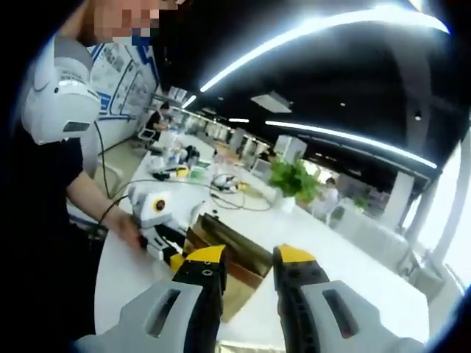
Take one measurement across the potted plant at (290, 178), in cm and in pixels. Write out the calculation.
Actual span ≈ 28.8 cm
Endpoints: (280, 159), (302, 200)
Span in pixels = √((302 - 280)² + (200 - 159)²) = 47 px
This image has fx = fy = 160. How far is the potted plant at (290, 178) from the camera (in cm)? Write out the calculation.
Distance = focal length · actual span / span in pixels = 160 · 28.8 / 47 = 98.0 cm
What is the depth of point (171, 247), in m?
0.217
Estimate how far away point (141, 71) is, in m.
2.604
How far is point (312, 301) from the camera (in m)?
0.046
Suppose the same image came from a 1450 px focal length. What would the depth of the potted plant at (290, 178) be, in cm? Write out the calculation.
Distance = focal length · actual span / span in pixels = 1450 · 28.8 / 47 = 888.5 cm
